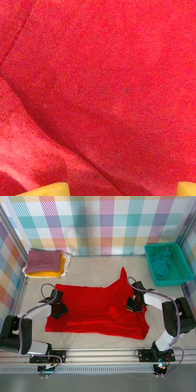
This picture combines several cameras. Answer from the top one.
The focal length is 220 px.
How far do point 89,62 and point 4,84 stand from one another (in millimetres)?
35

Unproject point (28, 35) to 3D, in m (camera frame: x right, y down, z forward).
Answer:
(-0.027, -0.024, 0.088)

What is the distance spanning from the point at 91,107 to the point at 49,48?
1.13 inches

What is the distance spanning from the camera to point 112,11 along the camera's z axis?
0.289 ft

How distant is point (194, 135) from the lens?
9.4 cm

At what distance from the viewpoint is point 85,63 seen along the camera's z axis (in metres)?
0.09

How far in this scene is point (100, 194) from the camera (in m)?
0.10

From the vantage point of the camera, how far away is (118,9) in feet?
0.29

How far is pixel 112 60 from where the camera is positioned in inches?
3.60

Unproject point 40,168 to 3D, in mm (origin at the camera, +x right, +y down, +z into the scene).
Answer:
(-24, 30, 92)

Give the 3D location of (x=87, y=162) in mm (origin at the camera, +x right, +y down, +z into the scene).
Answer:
(-5, 29, 96)

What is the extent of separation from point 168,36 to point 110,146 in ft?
0.17

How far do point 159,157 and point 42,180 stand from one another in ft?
0.17

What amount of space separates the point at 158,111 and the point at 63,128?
0.04 m

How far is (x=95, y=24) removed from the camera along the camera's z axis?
0.09 metres

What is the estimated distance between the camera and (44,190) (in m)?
0.08

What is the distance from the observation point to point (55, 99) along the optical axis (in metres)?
0.09

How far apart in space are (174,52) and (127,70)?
0.02m
